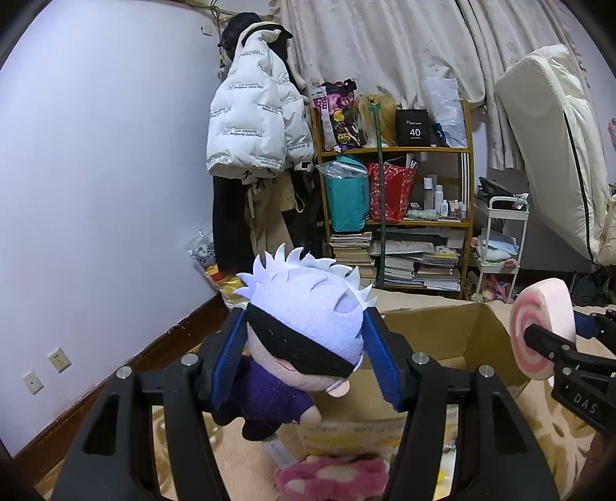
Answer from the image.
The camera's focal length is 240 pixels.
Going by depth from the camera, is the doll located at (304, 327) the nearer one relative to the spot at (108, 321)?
yep
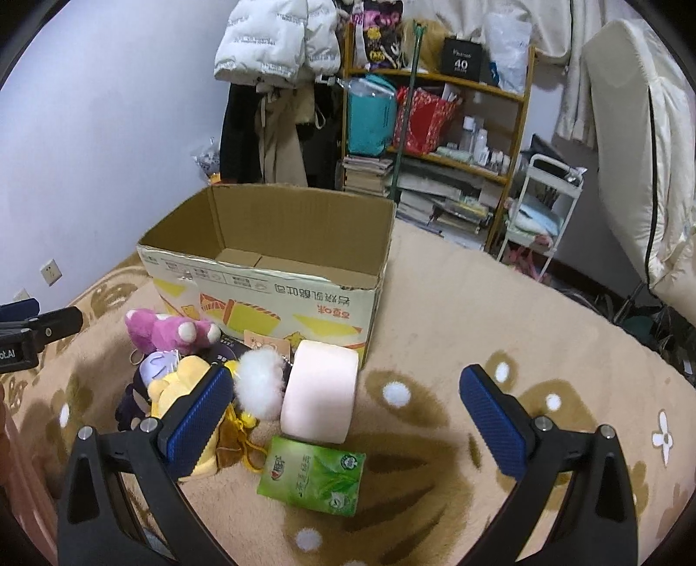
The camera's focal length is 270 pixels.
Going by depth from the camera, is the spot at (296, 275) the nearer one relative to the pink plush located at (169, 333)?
yep
